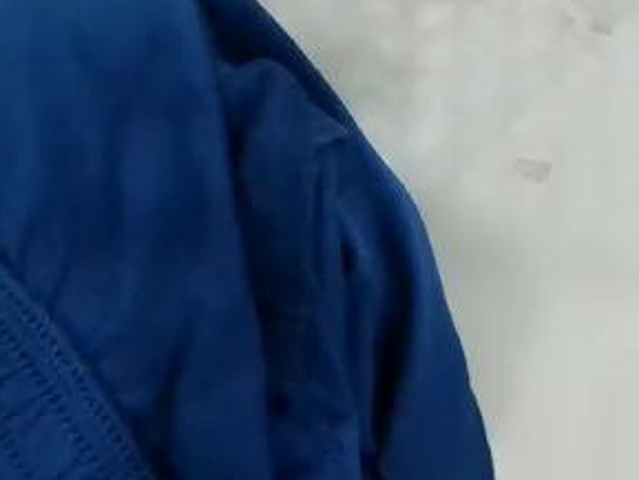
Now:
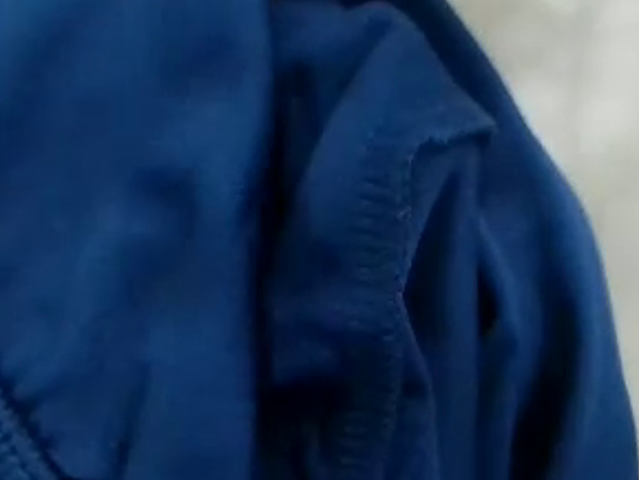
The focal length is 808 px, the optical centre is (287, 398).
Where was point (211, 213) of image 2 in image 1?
[159, 204]
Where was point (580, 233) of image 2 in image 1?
[406, 211]
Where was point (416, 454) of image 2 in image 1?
[304, 354]
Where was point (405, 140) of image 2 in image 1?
[282, 150]
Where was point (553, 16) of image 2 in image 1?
[384, 58]
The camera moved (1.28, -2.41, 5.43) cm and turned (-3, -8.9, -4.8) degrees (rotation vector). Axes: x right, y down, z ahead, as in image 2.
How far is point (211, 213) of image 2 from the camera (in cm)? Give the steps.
Same point in image 1: (159, 204)
Lens distortion: small
With the camera's turn undone = (159, 204) rotated by (3, 8.9, 4.8) degrees = (303, 156)
Disparity in x = 303 - 211 = 92 px
Pixels from centre = 303 - 287 = 16 px
Depth = (focal length · move right - pixels from centre · move ahead) / disparity = (808 · 1.28 - 16 · 5.43) / 92 = (1034.24 - 86.88) / 92 = 947.36 / 92 = 10.3 cm
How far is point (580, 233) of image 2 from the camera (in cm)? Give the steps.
Same point in image 1: (406, 211)
Lens distortion: too large to triangulate
Depth by eye ≈ 13.4 cm
